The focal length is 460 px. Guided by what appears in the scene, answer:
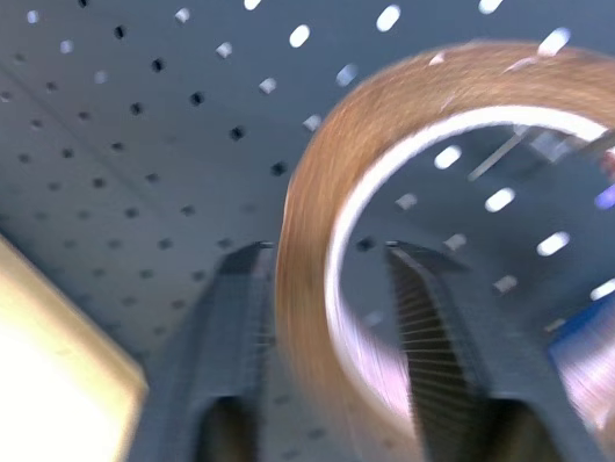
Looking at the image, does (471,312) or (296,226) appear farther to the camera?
(296,226)

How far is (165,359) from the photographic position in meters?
0.062

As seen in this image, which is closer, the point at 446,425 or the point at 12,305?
the point at 446,425

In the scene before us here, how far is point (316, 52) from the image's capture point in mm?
162

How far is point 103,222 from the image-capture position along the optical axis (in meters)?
0.227

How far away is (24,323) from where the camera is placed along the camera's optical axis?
0.810 ft

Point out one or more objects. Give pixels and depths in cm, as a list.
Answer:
- tape [304, 215]: 11.2 cm

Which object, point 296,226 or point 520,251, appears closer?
point 296,226

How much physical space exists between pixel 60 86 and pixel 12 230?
99 millimetres

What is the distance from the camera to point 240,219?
199mm

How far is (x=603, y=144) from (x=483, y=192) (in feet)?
0.169

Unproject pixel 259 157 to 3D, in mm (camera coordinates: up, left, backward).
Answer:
(30, 20, -184)

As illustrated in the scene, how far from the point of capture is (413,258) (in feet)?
0.291

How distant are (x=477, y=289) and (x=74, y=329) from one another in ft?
0.820

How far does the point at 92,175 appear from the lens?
0.717ft

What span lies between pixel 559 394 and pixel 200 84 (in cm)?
16.3

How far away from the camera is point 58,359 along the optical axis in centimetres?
24.5

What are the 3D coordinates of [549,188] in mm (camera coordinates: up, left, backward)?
(14, -78, -152)
